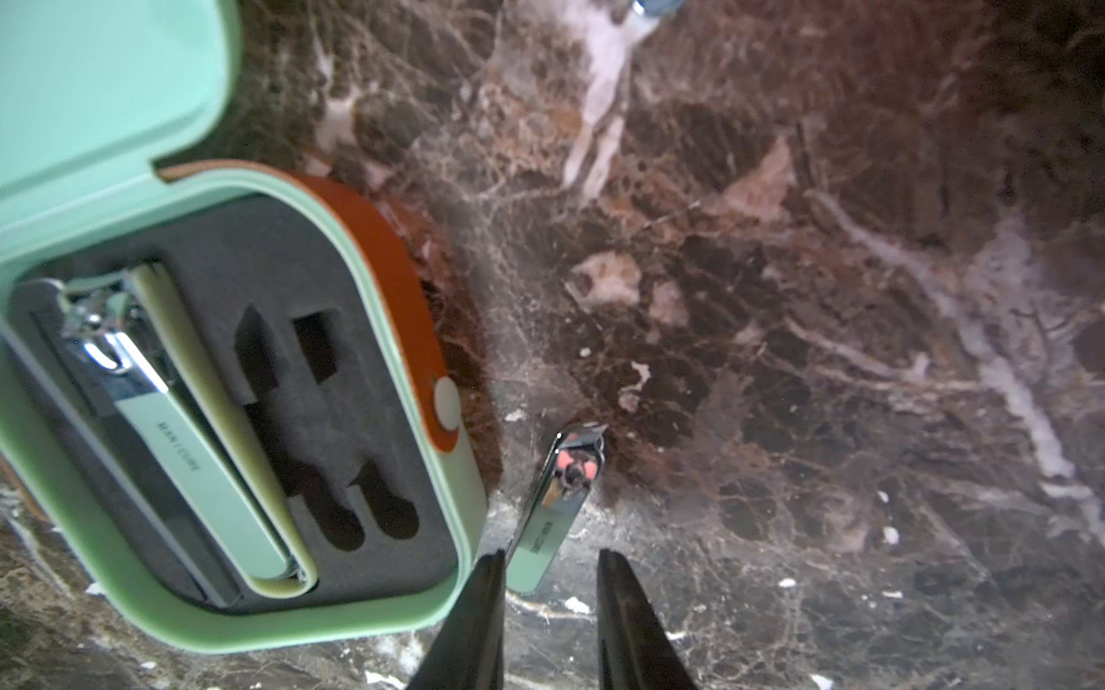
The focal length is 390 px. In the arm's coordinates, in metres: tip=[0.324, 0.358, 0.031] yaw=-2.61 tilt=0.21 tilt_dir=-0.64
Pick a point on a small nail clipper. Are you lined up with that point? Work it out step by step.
Small nail clipper: pixel (556, 508)
Where the gripper would land: (552, 546)
Gap right in the image ~ 0.001 m
Gap up in the image ~ 0.012 m
Image right, in the arm's axes = (cos(yaw), sin(yaw)) = (cos(-2.61), sin(-2.61)) = (-0.862, -0.507)
Image up, in the arm's axes = (-sin(yaw), cos(yaw)) = (0.507, -0.862)
Move = gap right * image right + gap up * image up = 0.001 * (-0.862, -0.507) + 0.012 * (0.507, -0.862) = (0.005, -0.011) m
New position = tip + move = (0.324, 0.358) + (0.005, -0.011) = (0.329, 0.347) m
Distance to move = sqrt(0.005**2 + (-0.011)**2) = 0.012 m
Lined up (within 0.02 m)? 0.012 < 0.02, so yes
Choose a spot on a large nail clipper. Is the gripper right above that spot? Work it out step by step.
Large nail clipper: pixel (198, 472)
Where the gripper would land: (552, 546)
Gap right in the image ~ -0.084 m
Gap up in the image ~ 0.023 m
Image right, in the arm's axes = (cos(yaw), sin(yaw)) = (cos(-2.61), sin(-2.61)) = (-0.862, -0.507)
Image up, in the arm's axes = (-sin(yaw), cos(yaw)) = (0.507, -0.862)
Move = gap right * image right + gap up * image up = -0.084 * (-0.862, -0.507) + 0.023 * (0.507, -0.862) = (0.084, 0.023) m
New position = tip + move = (0.324, 0.358) + (0.084, 0.023) = (0.408, 0.381) m
Distance to move = sqrt(0.084**2 + 0.023**2) = 0.087 m
Lined up (within 0.02 m)? 0.087 >= 0.02, so no
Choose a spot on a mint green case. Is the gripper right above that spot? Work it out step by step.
Mint green case: pixel (300, 627)
Where the gripper would land: (552, 546)
Gap right in the image ~ -0.071 m
Gap up in the image ~ -0.027 m
Image right, in the arm's axes = (cos(yaw), sin(yaw)) = (cos(-2.61), sin(-2.61)) = (-0.862, -0.507)
Image up, in the arm's axes = (-sin(yaw), cos(yaw)) = (0.507, -0.862)
Move = gap right * image right + gap up * image up = -0.071 * (-0.862, -0.507) + (-0.027) * (0.507, -0.862) = (0.048, 0.059) m
New position = tip + move = (0.324, 0.358) + (0.048, 0.059) = (0.372, 0.417) m
Distance to move = sqrt(0.048**2 + 0.059**2) = 0.076 m
Lined up (within 0.02 m)? 0.076 >= 0.02, so no
